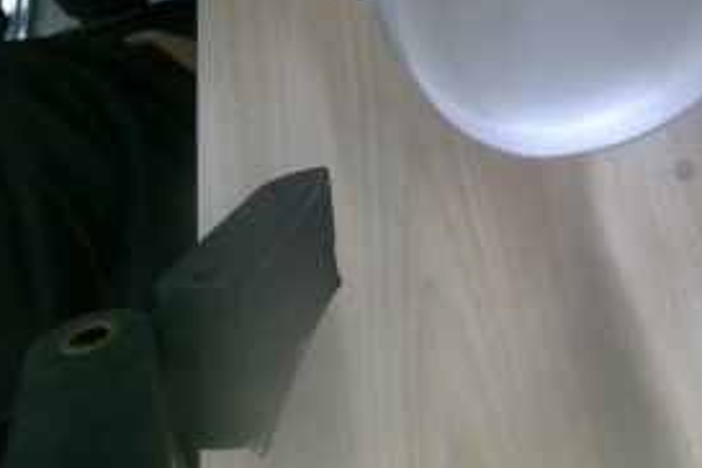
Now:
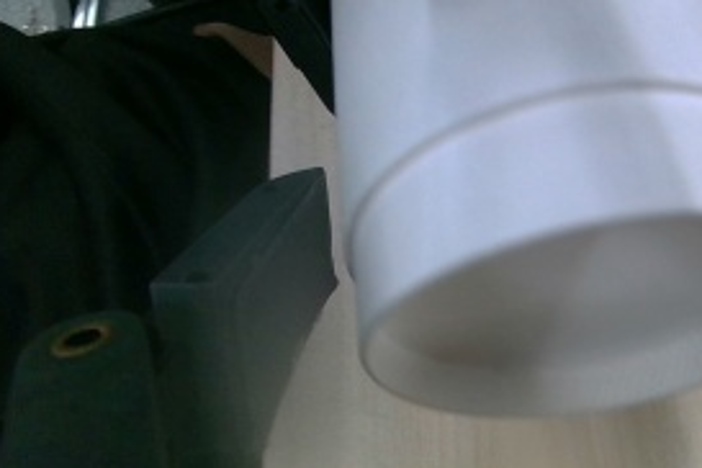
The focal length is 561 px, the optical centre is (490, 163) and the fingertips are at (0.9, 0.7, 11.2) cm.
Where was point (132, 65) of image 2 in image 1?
[57, 68]
